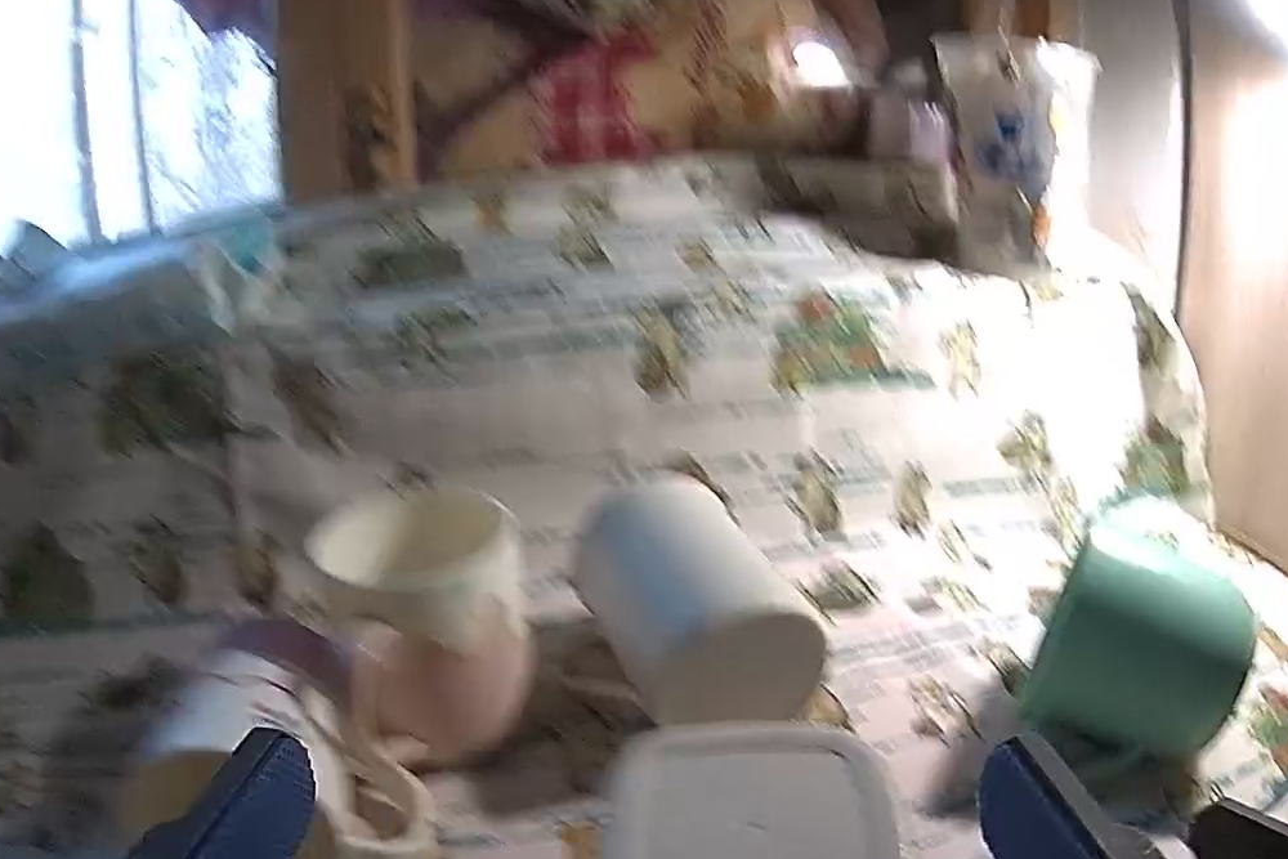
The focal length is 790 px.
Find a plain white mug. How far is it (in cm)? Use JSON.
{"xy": [711, 638], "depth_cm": 28.0}
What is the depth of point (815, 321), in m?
0.444
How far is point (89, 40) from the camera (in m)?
1.218
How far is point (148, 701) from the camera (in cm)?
34.5
